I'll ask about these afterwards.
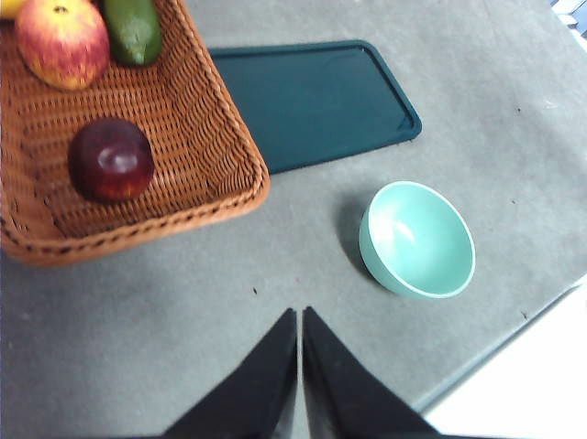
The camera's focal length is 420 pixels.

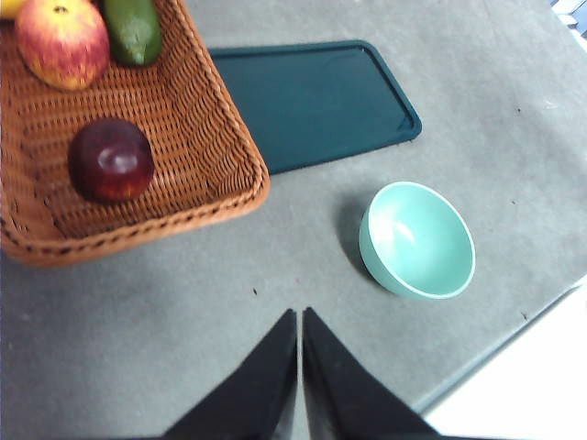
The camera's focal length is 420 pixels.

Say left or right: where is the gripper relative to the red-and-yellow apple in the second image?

right

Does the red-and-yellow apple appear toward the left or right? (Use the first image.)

left

